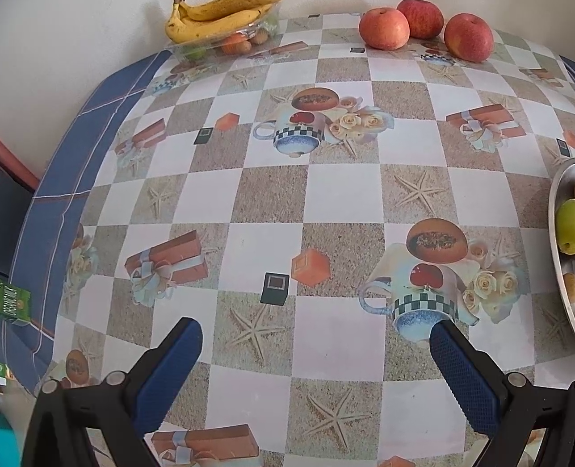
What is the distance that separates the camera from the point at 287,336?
19.4cm

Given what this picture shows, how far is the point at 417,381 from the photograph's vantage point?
15.9 centimetres

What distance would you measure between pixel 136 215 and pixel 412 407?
322 millimetres

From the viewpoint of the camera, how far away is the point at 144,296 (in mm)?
234

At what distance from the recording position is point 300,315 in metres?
0.20

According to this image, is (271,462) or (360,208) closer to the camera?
(271,462)

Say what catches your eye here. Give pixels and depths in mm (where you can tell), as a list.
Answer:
- green carton (6, 298)
- patterned tablecloth (309, 193): 240 mm

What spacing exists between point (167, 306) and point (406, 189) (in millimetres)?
237

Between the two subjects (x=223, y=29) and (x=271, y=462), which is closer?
(x=271, y=462)

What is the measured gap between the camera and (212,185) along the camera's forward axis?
0.27 m

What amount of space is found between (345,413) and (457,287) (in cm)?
12.7

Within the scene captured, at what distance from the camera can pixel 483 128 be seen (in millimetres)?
226

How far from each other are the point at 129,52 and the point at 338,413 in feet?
2.56

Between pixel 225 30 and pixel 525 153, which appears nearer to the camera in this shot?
pixel 525 153

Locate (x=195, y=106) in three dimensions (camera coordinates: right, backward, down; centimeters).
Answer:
(-12.8, -33.1, -17.1)

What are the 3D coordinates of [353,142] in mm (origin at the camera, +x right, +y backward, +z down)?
(63, -254, -90)

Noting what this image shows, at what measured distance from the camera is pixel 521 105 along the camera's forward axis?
222 millimetres

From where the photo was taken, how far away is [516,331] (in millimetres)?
150
